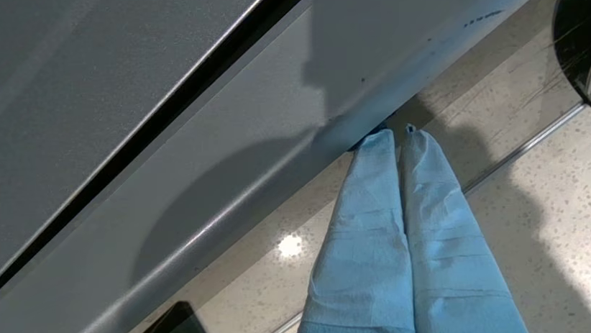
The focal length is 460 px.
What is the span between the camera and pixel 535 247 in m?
0.325

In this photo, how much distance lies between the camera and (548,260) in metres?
0.320

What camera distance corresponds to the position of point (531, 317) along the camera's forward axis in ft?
1.054

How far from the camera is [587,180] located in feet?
1.028

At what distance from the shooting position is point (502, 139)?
0.341 metres

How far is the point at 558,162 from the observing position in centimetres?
32.3

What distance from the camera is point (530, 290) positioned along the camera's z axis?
0.323m

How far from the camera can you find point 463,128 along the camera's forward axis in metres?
0.355
